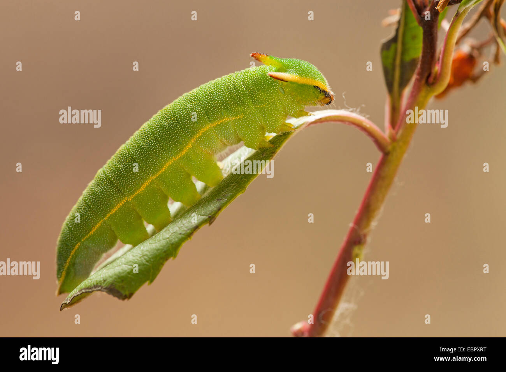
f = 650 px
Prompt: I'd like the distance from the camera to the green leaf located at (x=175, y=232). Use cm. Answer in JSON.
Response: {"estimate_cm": 8.6}

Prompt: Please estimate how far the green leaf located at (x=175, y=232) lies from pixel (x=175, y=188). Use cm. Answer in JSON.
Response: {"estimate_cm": 1.7}

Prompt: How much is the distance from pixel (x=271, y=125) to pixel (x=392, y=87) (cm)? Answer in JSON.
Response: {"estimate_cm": 2.3}

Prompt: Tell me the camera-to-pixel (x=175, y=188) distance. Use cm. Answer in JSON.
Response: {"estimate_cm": 10.2}

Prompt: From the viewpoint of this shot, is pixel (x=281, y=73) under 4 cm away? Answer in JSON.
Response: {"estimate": false}

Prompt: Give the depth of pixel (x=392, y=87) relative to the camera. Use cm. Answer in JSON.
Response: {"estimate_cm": 10.8}

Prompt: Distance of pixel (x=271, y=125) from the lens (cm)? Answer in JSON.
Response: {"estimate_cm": 9.9}

